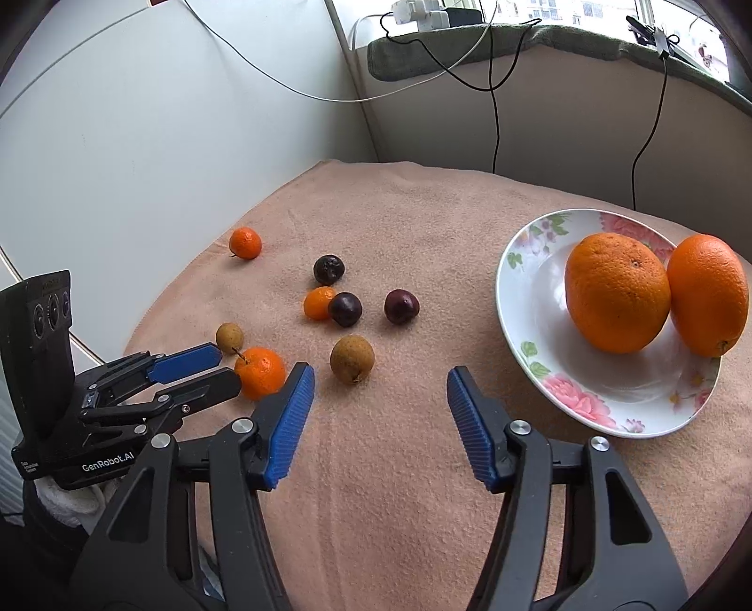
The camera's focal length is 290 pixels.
**Question:** Which direction in the image, down or up, should the large orange at (614, 281) be moved toward the floral plate at (596, 382)?
Options: down | up
**Answer:** down

**Question:** Is the brown kiwi-like fruit at (351, 361) narrow enough to go between the gripper's fingers at their full opening of 16 mm?
Options: No | Yes
**Answer:** No

**Question:** Toward the brown kiwi-like fruit at (351, 361): does the large orange at (614, 281) go closer to the camera or farther from the camera?
Options: farther | closer
**Answer:** farther

**Question:** Moving the brown kiwi-like fruit at (351, 361) horizontally to reach the large orange at (614, 281): right or left?
Options: right | left
**Answer:** right

**Question:** Pretend the robot grabs the brown kiwi-like fruit at (351, 361) and brings it to the floral plate at (596, 382). Does the gripper carry it left or right in the frame?
Options: right | left
**Answer:** right

